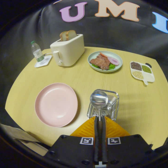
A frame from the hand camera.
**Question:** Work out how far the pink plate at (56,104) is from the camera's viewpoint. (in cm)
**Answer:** approx. 30.7 centimetres

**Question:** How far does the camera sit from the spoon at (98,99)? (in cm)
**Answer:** approx. 17.3 centimetres

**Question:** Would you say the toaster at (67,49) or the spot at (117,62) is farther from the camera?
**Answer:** the spot at (117,62)

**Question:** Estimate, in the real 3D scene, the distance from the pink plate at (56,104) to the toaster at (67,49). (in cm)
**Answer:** approx. 29.7 centimetres

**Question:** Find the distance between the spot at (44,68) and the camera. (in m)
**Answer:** approx. 0.480 metres

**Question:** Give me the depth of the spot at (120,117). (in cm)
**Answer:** approx. 24.3 centimetres

